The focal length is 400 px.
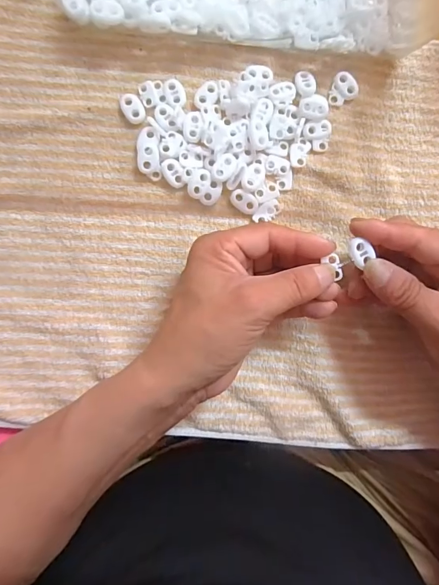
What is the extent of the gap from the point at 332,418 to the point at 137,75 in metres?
0.30

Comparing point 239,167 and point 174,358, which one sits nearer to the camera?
point 174,358

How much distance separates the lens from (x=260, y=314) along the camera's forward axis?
0.738 ft

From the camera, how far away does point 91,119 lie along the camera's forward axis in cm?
28.9

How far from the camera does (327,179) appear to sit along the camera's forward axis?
0.980ft

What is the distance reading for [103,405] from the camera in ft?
0.80

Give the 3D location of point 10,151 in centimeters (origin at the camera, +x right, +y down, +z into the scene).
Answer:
(-15.2, -10.4, 29.1)

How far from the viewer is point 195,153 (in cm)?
29.0

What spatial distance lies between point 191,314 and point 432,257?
15.1cm

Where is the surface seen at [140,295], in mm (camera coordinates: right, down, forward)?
(-58, 1, 306)

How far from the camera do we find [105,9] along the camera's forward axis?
10.10 inches

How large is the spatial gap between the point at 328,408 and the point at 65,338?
204mm

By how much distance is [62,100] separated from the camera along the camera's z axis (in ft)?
0.95

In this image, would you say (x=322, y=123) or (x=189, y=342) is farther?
(x=322, y=123)

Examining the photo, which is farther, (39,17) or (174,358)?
(39,17)

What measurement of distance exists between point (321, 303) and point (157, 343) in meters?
0.11

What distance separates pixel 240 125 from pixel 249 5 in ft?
0.29

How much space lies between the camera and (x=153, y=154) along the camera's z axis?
0.937ft

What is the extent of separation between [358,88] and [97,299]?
25.8 centimetres

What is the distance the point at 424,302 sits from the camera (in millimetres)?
240

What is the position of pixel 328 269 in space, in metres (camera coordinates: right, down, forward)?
(0.070, -0.015, 0.250)
